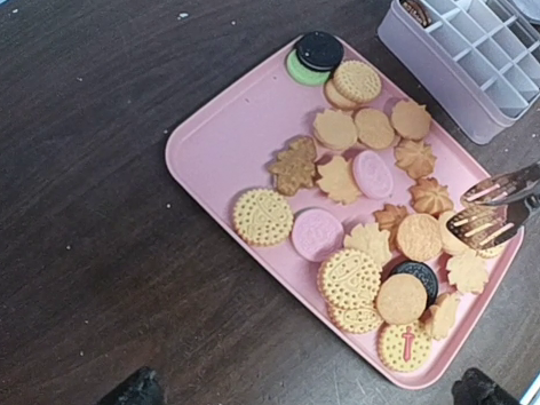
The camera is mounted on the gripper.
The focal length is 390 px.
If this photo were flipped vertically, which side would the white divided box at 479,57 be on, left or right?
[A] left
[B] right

[B] right

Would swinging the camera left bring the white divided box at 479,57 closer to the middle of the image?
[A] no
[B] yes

[A] no

